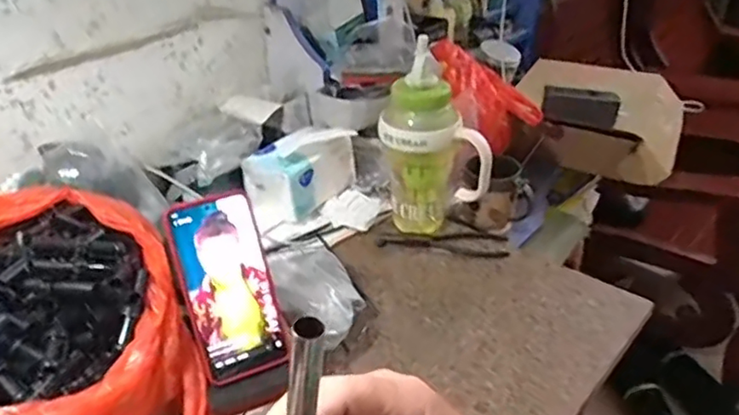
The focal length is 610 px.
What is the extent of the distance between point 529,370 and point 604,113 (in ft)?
2.00

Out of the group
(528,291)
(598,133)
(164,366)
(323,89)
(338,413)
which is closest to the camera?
(338,413)

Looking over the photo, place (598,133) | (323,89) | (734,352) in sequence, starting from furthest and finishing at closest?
(734,352), (598,133), (323,89)

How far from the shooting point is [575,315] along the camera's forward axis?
70.8 centimetres

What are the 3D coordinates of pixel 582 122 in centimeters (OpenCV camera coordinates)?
(38.0, -15.1, 108.0)

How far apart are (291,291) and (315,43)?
1.694 ft

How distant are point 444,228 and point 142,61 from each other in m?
0.49

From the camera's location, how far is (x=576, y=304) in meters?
0.72

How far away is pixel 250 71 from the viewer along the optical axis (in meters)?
1.02

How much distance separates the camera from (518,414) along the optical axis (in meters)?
0.58

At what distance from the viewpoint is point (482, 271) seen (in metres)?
0.78

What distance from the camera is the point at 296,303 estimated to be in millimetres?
623

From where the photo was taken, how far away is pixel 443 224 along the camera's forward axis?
34.47 inches

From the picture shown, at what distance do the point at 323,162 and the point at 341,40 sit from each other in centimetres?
26.1

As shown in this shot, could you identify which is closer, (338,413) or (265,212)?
(338,413)

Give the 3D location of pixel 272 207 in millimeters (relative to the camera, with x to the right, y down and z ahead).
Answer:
(-134, 1, 835)

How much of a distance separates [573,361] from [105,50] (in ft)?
2.21

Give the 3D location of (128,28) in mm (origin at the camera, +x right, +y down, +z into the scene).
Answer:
(-319, -238, 802)

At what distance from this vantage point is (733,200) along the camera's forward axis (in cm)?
128.6

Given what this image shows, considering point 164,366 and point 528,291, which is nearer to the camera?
point 164,366

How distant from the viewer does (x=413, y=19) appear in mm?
1095

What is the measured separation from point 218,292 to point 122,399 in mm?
115

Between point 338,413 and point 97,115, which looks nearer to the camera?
point 338,413
